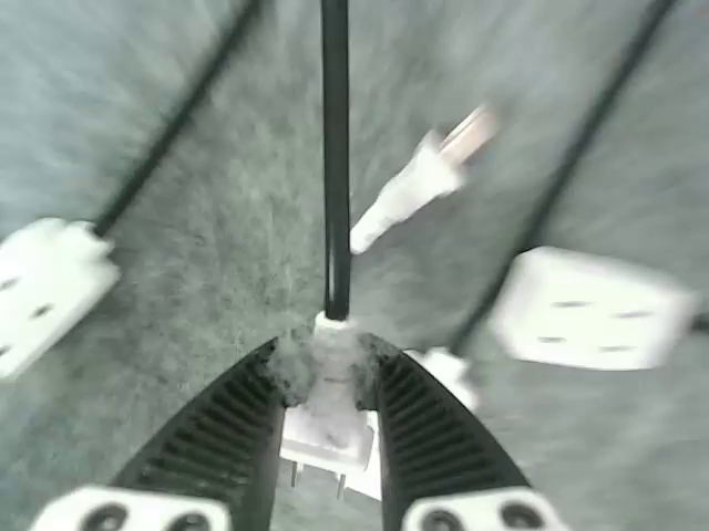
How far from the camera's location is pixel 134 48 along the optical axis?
132 mm

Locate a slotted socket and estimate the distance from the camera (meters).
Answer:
(587, 308), 0.139 meters

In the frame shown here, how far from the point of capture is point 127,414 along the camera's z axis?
179 mm

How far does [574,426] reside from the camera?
0.180m

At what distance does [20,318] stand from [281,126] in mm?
95

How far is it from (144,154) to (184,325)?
0.057 m

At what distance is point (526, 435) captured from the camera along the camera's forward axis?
182 mm

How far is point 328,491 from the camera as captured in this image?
19.1cm

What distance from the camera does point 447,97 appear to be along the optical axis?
5.41 inches

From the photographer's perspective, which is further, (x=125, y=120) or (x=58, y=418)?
(x=58, y=418)

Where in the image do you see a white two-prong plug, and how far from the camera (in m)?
[328, 426], 0.118 m

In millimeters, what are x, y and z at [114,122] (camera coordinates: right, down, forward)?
(-70, -40, 140)

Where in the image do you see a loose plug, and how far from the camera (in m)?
(427, 188), 0.133 m

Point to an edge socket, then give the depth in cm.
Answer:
(44, 290), 14.3 cm

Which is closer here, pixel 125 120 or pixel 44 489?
pixel 125 120

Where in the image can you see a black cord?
[335,166]

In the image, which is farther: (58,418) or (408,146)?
(58,418)

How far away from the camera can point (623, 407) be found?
0.177 meters

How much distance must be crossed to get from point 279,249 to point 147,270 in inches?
1.68

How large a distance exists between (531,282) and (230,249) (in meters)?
0.092

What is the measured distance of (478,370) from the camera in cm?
17.2

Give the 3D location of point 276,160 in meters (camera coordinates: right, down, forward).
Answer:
(-0.026, -0.031, 0.145)
